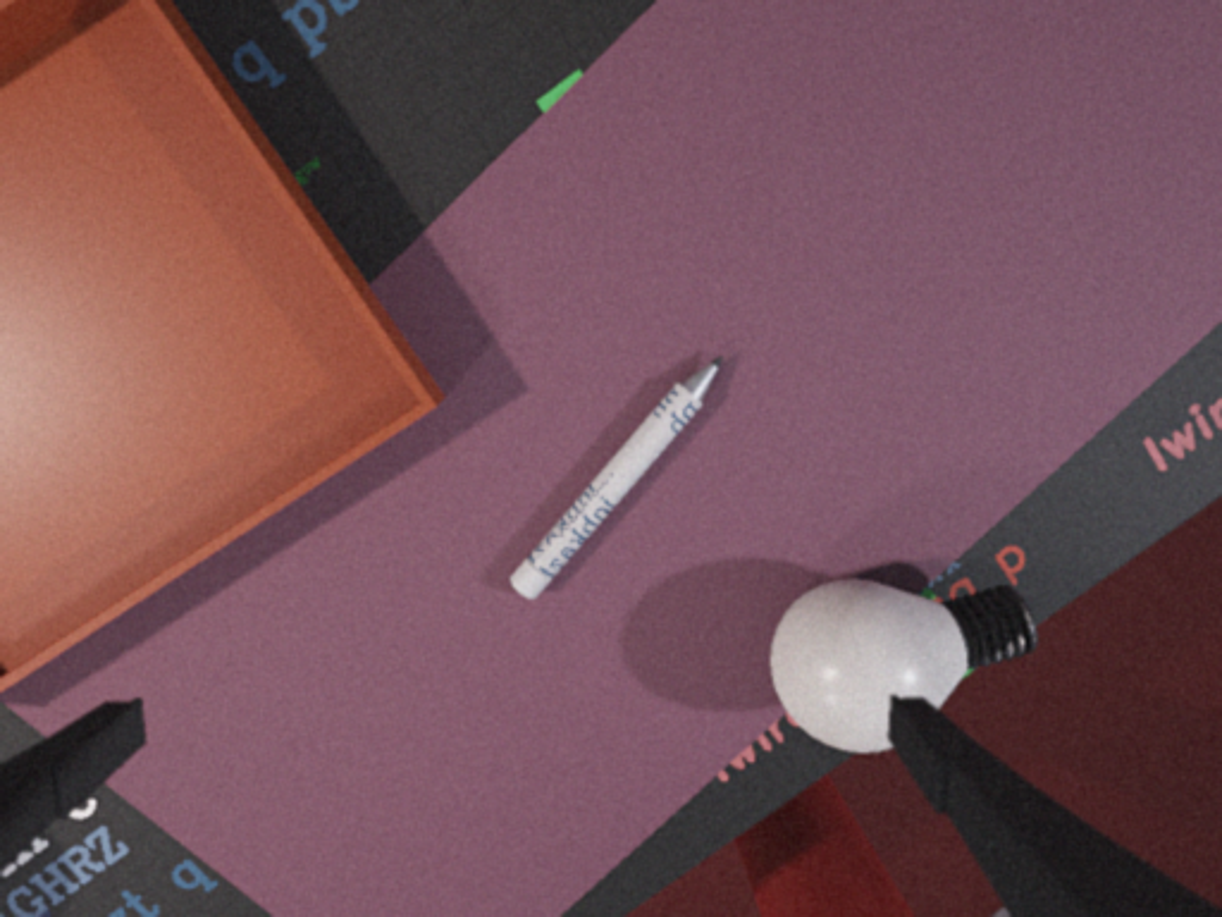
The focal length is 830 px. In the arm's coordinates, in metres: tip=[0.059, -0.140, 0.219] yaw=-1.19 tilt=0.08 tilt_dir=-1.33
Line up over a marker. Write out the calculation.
Marker: pixel (614, 483)
Where the gripper would land: (531, 462)
Gap right in the picture ≈ 0.029 m
Gap up in the picture ≈ -0.006 m
Picture right, in the arm's axes = (cos(yaw), sin(yaw)) = (cos(-1.19), sin(-1.19)) = (0.372, -0.928)
Picture up, in the arm's axes = (-sin(yaw), cos(yaw)) = (0.928, 0.372)
Move = gap right × picture right + gap up × picture up = 0.029 × (0.372, -0.928) + (-0.006) × (0.928, 0.372) = (0.005, -0.029) m
Target = tip + move = (0.059, -0.140) + (0.005, -0.029) = (0.064, -0.169) m
Distance to move = √(0.005² + (-0.029)²) = 0.029 m
Lined up to begin with (within 0.02 m)? 0.029 ≥ 0.02, so no
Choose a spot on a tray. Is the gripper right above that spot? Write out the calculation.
Tray: pixel (158, 321)
Where the gripper would land: (531, 462)
Gap right in the picture ≈ -0.123 m
Gap up in the picture ≈ 0.051 m
Picture right, in the arm's axes = (cos(yaw), sin(yaw)) = (cos(-1.19), sin(-1.19)) = (0.372, -0.928)
Picture up, in the arm's axes = (-sin(yaw), cos(yaw)) = (0.928, 0.372)
Move = gap right × picture right + gap up × picture up = -0.123 × (0.372, -0.928) + 0.051 × (0.928, 0.372) = (0.002, 0.133) m
Target = tip + move = (0.059, -0.140) + (0.002, 0.133) = (0.061, -0.007) m
Distance to move = √(0.002² + 0.133²) = 0.133 m
Lined up (within 0.02 m)? 0.133 ≥ 0.02, so no
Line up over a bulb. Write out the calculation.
Bulb: pixel (884, 653)
Where the gripper would land: (531, 462)
Gap right in the picture ≈ 0.111 m
Gap up in the picture ≈ -0.054 m
Picture right, in the arm's axes = (cos(yaw), sin(yaw)) = (cos(-1.19), sin(-1.19)) = (0.372, -0.928)
Picture up, in the arm's axes = (-sin(yaw), cos(yaw)) = (0.928, 0.372)
Move = gap right × picture right + gap up × picture up = 0.111 × (0.372, -0.928) + (-0.054) × (0.928, 0.372) = (-0.009, -0.123) m
Target = tip + move = (0.059, -0.140) + (-0.009, -0.123) = (0.050, -0.263) m
Distance to move = √((-0.009)² + (-0.123)²) = 0.123 m
Lined up to begin with (within 0.02 m)? 0.123 ≥ 0.02, so no
